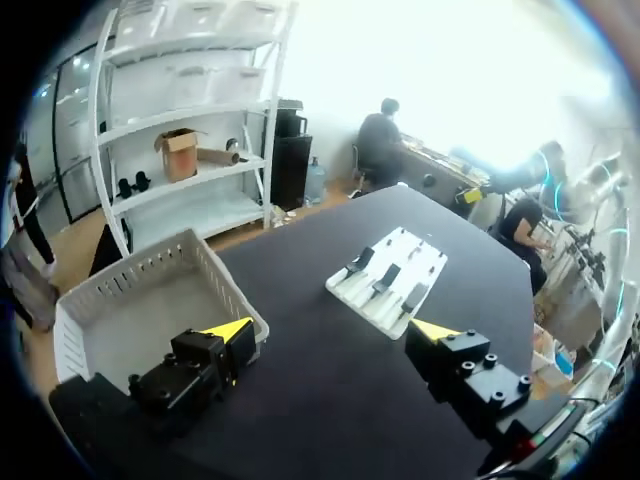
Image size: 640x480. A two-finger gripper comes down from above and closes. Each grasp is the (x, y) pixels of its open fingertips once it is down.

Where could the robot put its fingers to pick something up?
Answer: [[401, 294], [423, 308]]

